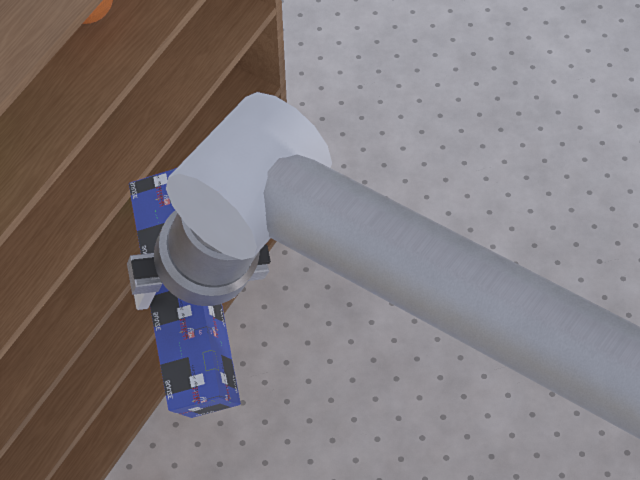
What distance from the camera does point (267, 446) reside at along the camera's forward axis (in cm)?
203.4

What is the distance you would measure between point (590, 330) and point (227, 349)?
400 millimetres

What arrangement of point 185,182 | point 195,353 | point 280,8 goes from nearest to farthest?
point 185,182 < point 195,353 < point 280,8

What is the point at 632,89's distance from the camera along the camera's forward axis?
2.350 metres

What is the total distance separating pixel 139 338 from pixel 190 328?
0.792m

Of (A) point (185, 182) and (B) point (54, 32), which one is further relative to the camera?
(B) point (54, 32)

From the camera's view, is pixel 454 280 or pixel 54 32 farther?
pixel 54 32

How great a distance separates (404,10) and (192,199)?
154.2cm

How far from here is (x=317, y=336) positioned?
2.123 meters

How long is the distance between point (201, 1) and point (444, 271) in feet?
2.725

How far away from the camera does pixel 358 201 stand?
36.12 inches

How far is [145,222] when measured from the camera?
1.188m

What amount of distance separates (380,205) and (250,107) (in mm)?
110

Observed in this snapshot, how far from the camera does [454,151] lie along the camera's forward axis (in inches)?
90.19

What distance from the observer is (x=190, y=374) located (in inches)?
45.19

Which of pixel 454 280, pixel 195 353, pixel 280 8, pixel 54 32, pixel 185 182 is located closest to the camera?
pixel 454 280

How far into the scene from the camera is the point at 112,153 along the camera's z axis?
171.7cm

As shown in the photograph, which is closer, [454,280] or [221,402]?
[454,280]

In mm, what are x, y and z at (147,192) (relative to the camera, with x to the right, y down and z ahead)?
(-133, -37, 1193)

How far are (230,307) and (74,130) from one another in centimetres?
65.0

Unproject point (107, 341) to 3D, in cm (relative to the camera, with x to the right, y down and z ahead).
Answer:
(-26.5, 12.7, 193.4)

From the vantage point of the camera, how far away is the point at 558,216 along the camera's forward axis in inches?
87.61

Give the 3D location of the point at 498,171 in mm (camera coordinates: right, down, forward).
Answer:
(261, -100, 2270)
